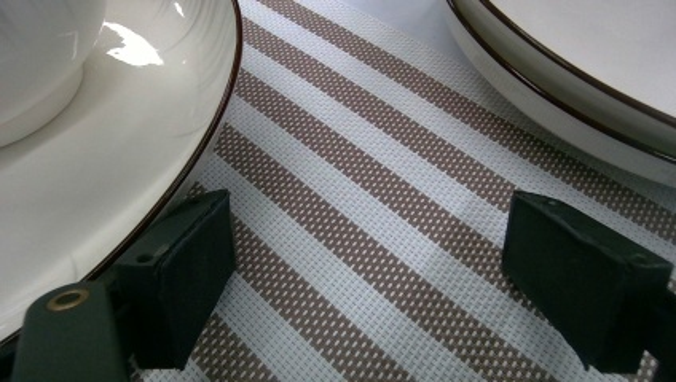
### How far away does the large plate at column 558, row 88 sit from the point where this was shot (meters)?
0.088 m

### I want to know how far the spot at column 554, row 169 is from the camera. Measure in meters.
0.115 m

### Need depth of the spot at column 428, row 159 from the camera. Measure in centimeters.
11.7 cm

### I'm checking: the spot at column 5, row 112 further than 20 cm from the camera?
no

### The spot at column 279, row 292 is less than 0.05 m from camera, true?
no

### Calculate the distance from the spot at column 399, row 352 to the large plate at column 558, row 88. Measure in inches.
3.1 in

